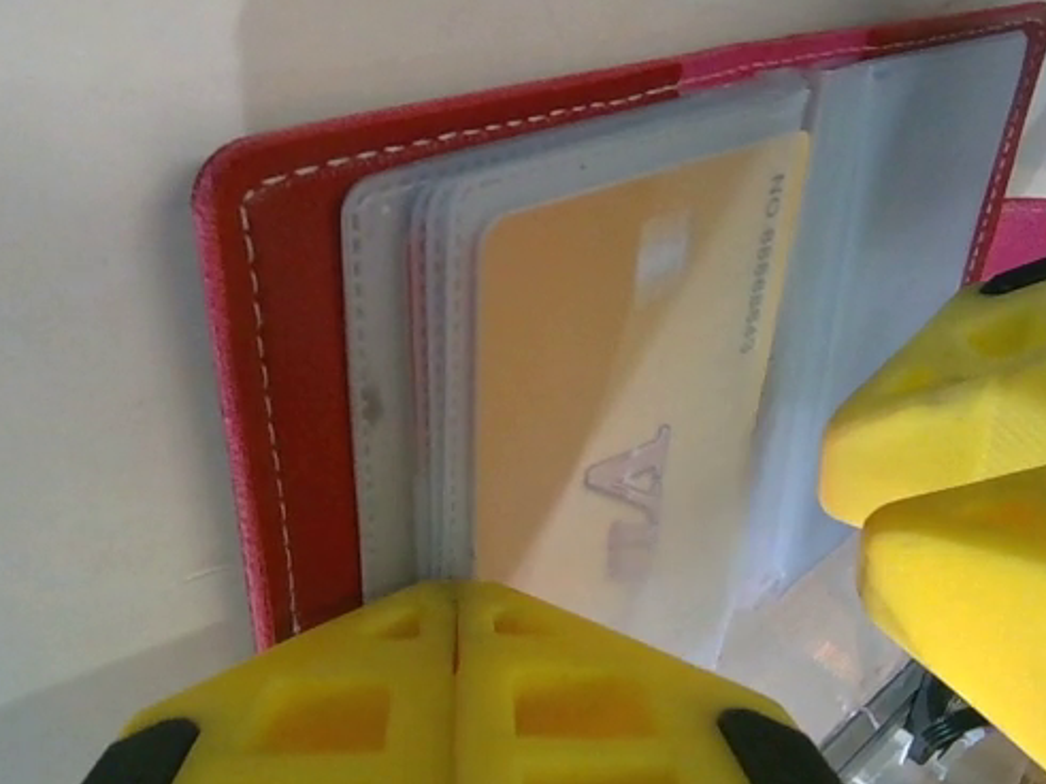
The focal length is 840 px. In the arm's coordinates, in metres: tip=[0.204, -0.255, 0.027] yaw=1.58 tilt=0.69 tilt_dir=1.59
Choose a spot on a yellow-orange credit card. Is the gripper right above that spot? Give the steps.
Yellow-orange credit card: at (614, 380)
Spot straight below the gripper: (406, 579)
Gap right in the picture ≈ 0.027 m
Gap up in the picture ≈ 0.020 m
Picture right, in the arm's axes = (cos(yaw), sin(yaw)) = (cos(1.58), sin(1.58)) = (-0.009, 1.000)
Picture up, in the arm's axes = (-sin(yaw), cos(yaw)) = (-1.000, -0.009)
Move = gap right × picture right + gap up × picture up = 0.027 × (-0.009, 1.000) + 0.020 × (-1.000, -0.009) = (-0.020, 0.027) m
Target = tip + move = (0.204, -0.255) + (-0.020, 0.027) = (0.184, -0.228) m
Distance to move = √((-0.020)² + 0.027²) = 0.034 m
Lined up (within 0.02 m)? 0.034 ≥ 0.02, so no
